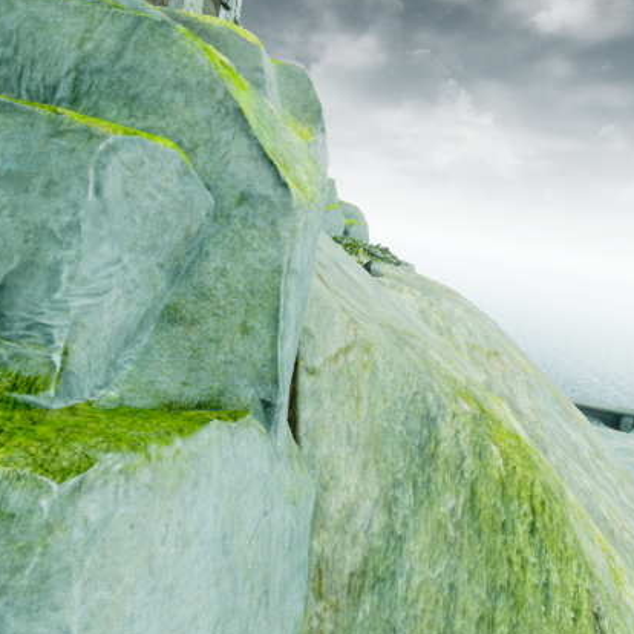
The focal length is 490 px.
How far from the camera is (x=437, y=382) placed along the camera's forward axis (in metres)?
4.25

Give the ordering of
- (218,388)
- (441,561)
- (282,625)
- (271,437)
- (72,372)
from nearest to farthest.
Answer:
(72,372) → (218,388) → (271,437) → (282,625) → (441,561)

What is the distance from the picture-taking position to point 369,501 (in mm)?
3690

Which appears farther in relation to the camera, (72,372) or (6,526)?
(72,372)

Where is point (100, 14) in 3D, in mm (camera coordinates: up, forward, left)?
(1745, 2592, 1249)

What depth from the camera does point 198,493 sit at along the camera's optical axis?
1938mm

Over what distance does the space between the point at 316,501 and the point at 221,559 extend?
1.43m

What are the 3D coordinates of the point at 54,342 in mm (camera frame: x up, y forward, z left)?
(-88, 1771, 980)

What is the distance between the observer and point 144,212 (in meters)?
2.05

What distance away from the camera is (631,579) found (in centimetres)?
529

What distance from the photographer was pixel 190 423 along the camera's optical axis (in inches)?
78.8

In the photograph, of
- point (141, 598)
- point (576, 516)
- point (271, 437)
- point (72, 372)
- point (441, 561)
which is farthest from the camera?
point (576, 516)

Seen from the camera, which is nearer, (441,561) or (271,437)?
(271,437)

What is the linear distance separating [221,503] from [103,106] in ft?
7.08

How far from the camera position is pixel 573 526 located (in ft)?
15.0

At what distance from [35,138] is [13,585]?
1.46 metres

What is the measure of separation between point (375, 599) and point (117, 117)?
3.54m

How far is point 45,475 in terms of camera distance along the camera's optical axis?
133cm

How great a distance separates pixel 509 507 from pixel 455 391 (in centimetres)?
94

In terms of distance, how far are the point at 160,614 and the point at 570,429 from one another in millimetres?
15734

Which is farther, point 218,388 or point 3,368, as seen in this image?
point 218,388

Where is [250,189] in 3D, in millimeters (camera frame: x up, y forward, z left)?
(770, 2832, 402)

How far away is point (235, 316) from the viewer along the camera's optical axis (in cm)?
269
